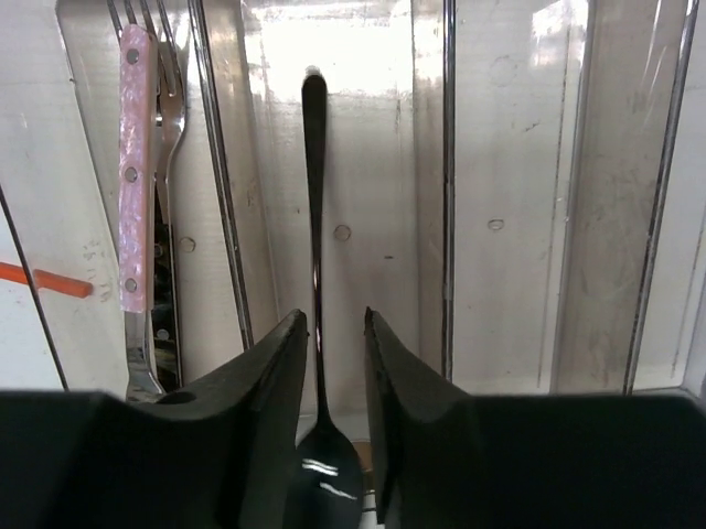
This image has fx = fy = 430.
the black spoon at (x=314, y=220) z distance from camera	21.6 cm
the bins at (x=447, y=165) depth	20.8 cm
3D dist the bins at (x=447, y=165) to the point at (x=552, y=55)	6.6 cm
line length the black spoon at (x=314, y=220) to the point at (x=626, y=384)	20.6 cm
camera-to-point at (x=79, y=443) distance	3.2 cm
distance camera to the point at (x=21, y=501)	2.9 cm
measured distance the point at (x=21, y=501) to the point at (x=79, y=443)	0.5 cm
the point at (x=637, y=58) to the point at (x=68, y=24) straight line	25.2 cm
